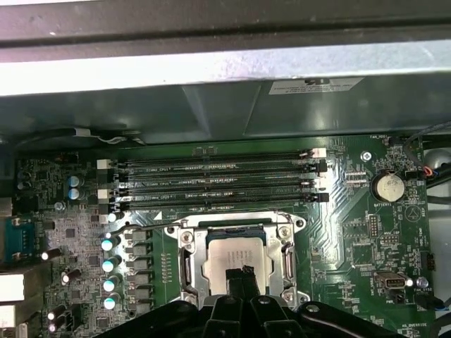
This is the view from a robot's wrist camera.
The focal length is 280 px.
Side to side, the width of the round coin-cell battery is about 22 mm.
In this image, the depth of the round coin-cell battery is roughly 199 mm.
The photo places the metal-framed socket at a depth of 201 mm.
